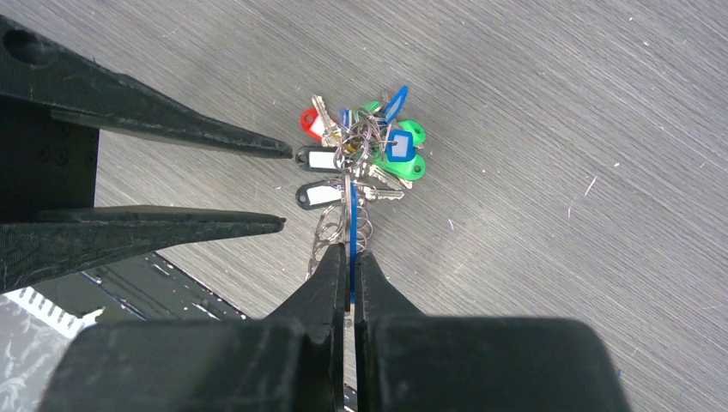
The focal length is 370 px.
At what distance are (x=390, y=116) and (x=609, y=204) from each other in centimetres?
19.1

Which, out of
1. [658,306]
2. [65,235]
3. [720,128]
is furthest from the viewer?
[658,306]

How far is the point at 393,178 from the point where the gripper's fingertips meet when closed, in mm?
163

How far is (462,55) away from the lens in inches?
11.39

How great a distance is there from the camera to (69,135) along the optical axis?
0.432 feet

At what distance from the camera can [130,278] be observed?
345mm

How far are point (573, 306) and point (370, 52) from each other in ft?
0.889

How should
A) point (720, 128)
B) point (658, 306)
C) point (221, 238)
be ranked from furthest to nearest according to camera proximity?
point (658, 306) > point (720, 128) > point (221, 238)

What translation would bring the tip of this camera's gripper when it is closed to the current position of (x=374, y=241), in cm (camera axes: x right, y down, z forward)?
(1.6, 0.8, 17.0)

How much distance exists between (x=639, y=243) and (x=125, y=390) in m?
0.367

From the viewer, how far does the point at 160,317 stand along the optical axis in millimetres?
348

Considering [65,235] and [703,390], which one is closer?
[65,235]

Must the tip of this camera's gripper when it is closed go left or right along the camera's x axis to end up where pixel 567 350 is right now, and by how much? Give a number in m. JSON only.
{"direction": "right", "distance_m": 0.022}

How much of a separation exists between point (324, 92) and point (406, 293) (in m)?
0.185

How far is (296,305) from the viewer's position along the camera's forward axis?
0.087m

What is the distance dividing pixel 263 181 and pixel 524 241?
227 mm

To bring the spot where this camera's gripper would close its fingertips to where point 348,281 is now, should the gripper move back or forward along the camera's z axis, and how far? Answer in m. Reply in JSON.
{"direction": "back", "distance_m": 0.039}

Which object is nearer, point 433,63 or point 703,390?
point 433,63

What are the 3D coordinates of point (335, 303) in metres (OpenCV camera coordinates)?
(-0.006, 0.022, 0.088)

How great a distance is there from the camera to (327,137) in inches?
11.79

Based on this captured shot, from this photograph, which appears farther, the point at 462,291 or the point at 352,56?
the point at 462,291

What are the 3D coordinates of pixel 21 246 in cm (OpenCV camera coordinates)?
(-8.4, 0.9, 9.1)

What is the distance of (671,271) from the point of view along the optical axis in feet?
0.990

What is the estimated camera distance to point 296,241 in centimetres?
32.6

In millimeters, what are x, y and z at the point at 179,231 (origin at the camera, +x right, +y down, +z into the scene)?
(-56, 6, 116)

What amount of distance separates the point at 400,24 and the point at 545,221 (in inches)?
7.77

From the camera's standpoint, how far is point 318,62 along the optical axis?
0.299 meters
